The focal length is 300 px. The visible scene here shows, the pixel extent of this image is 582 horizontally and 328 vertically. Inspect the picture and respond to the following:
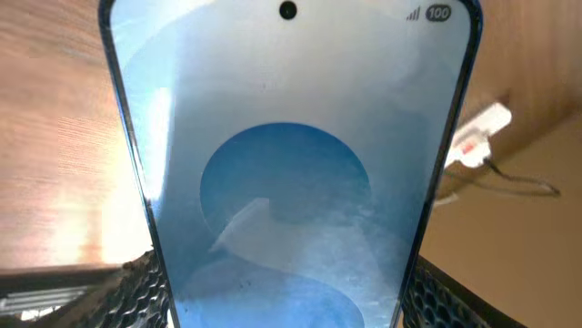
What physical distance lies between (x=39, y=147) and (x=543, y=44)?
599 millimetres

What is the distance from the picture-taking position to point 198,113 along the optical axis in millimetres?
66

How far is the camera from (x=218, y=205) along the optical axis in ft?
0.250

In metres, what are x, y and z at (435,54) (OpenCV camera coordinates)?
(0.029, -0.023, 0.060)

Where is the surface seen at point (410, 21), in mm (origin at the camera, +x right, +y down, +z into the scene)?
(23, -28, 58)

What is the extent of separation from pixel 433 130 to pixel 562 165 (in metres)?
0.937

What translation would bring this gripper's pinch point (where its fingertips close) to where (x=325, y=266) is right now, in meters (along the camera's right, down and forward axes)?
(0.011, -0.004, -0.010)

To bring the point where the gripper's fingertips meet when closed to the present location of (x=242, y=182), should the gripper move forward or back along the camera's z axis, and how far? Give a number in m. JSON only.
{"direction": "back", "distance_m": 0.022}

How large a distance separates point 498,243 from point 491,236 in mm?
24

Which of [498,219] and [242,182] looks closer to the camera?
[242,182]

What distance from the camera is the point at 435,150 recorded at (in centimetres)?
7.0

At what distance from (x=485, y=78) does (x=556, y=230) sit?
0.553 metres

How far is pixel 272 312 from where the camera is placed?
0.305ft

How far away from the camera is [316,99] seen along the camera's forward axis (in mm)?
65

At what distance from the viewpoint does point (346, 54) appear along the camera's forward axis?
0.061m

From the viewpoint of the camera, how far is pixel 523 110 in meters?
0.573

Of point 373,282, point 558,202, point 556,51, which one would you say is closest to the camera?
point 373,282

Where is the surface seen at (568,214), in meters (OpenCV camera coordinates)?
(0.672, 0.122, 0.709)

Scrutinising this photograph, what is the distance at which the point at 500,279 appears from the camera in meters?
0.755

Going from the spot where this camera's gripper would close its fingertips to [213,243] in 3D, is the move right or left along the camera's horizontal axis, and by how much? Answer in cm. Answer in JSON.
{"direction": "left", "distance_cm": 2.1}

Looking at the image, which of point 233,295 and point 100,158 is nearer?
point 233,295

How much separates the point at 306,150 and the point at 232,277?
0.148 ft

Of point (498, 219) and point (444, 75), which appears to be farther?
point (498, 219)

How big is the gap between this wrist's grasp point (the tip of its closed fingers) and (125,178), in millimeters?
256

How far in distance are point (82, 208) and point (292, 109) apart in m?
0.323

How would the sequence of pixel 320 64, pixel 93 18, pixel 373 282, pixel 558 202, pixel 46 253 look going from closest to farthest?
pixel 320 64
pixel 373 282
pixel 93 18
pixel 46 253
pixel 558 202

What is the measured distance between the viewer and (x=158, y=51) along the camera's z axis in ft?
0.199
